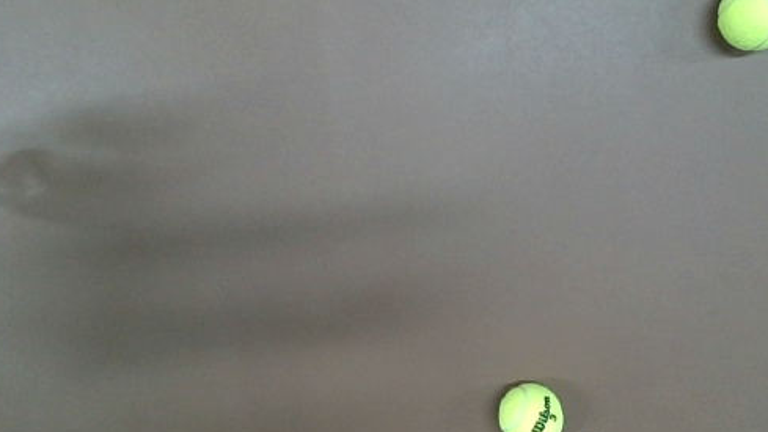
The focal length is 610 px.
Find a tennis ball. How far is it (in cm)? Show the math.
Position in the image: (531, 418)
Opposite edges: (498, 417), (564, 417)
Apparent size = 564 - 498 = 66 px
True size ≈ 7.0 cm
Distance = focal length · true size / apparent size = 610 · 7.0 / 66 = 64.7 cm
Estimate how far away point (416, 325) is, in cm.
66.5
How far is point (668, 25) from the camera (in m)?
0.59
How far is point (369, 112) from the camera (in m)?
0.62
